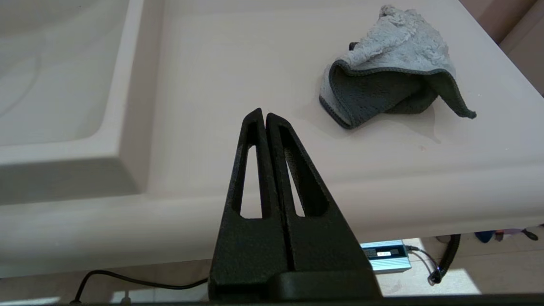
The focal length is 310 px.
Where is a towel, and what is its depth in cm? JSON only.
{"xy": [391, 74], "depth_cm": 25.6}
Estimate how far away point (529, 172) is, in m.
0.253
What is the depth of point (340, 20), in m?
0.350
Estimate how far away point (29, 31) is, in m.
0.422
